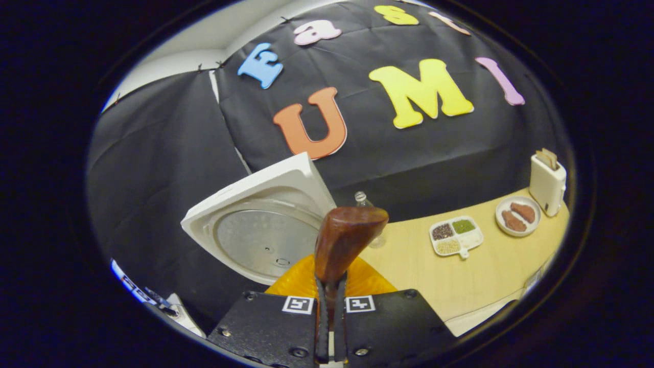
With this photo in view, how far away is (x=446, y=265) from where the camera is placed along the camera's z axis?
0.30m

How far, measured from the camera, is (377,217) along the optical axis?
0.242 ft

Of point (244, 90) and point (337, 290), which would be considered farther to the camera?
point (244, 90)

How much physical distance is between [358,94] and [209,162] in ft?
2.54

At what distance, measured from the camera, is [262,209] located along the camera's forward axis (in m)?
0.17

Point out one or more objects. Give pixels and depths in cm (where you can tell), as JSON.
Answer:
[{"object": "white chopstick holder", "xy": [547, 184]}, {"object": "small clear bottle", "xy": [364, 199]}, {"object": "brown wooden spoon", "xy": [347, 238], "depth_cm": 7.4}, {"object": "open lid", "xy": [265, 232]}]

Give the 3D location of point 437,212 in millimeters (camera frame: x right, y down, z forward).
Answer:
(452, 117, 565)

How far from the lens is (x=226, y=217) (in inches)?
6.67

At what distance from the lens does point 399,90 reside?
0.47 metres

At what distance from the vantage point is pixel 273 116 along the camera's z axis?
636mm

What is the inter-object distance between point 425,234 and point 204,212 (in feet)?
1.90

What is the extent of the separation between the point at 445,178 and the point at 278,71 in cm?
89.1

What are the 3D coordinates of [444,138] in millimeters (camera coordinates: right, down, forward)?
(430, -207, 469)

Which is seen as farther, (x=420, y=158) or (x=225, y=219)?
(x=420, y=158)

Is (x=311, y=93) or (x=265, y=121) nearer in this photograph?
(x=311, y=93)

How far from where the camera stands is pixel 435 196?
54.8 centimetres

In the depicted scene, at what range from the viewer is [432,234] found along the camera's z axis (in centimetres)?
43.1

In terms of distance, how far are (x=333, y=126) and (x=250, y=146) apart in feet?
1.28
